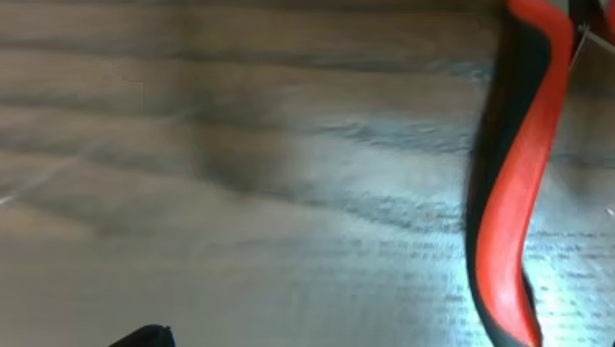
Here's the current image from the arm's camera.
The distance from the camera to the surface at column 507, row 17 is 10 centimeters.
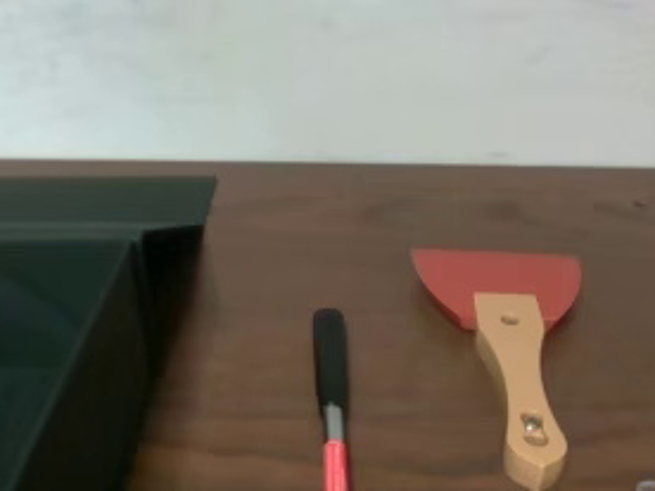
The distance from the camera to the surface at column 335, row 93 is 58 centimeters.
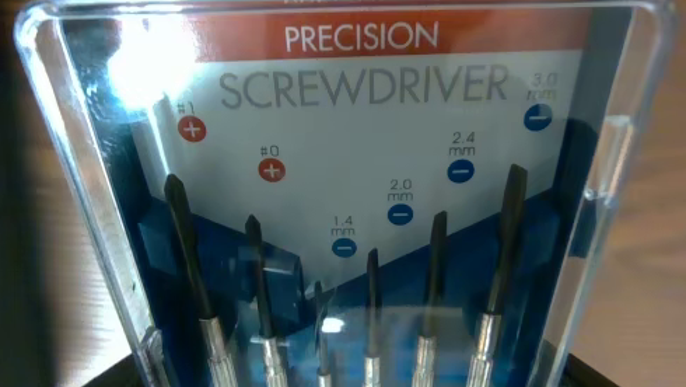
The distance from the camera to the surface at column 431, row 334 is 8 centimeters.
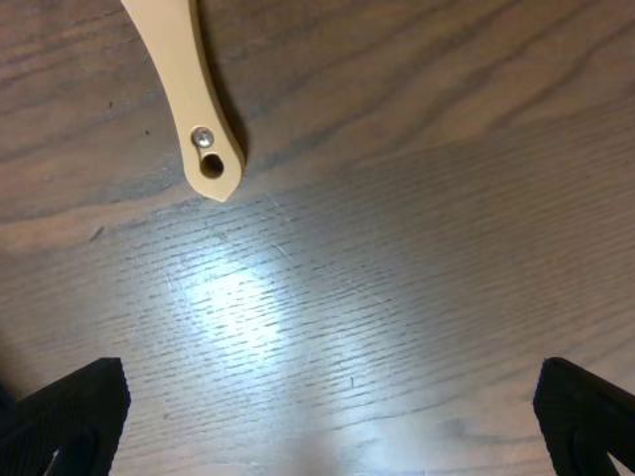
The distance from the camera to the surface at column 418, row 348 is 25 centimeters.
